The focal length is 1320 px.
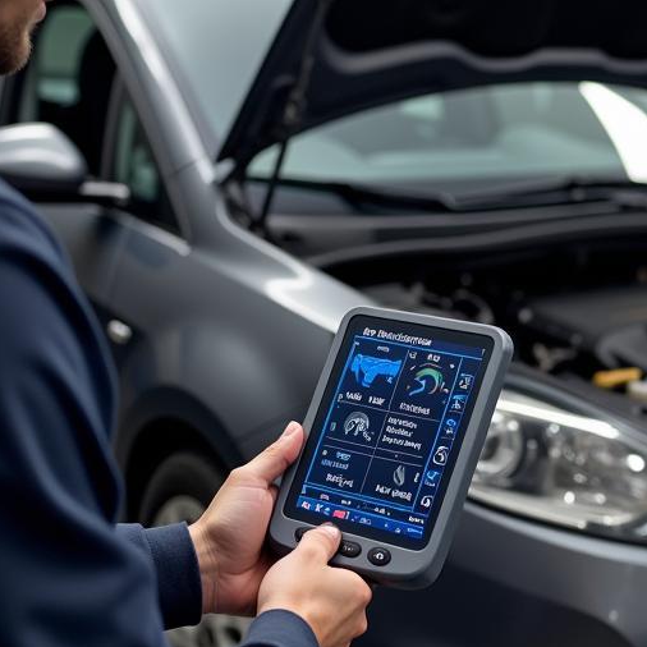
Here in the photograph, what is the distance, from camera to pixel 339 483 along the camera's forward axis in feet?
3.67

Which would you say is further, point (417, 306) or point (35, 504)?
point (417, 306)

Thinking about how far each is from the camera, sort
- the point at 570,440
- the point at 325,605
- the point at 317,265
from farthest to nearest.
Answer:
1. the point at 317,265
2. the point at 570,440
3. the point at 325,605

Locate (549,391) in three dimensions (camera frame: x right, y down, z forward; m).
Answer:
(0.30, 0.09, 1.77)

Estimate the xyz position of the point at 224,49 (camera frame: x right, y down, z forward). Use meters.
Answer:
(-0.18, -0.51, 2.46)

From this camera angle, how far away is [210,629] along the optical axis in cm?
211

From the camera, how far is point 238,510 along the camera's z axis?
3.73ft

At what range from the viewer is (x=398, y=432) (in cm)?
113

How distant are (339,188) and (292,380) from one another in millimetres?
648

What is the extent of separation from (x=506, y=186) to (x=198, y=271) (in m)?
0.71

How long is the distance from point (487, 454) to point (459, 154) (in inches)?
41.2

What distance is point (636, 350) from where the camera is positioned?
2085 mm

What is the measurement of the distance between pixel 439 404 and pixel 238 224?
3.47 ft

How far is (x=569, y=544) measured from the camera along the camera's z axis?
5.28 feet

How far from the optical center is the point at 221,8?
8.37 feet

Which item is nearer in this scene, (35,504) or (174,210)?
(35,504)

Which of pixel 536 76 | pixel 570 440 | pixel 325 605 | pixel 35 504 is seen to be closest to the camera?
pixel 35 504

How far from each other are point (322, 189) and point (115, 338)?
0.45m

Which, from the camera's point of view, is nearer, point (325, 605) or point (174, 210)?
point (325, 605)

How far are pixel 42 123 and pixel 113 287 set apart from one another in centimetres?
70

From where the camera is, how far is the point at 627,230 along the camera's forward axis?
238 cm

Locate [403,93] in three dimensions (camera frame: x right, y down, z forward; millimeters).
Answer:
(146, -419, 2392)

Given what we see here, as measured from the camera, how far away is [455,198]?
2.44 metres
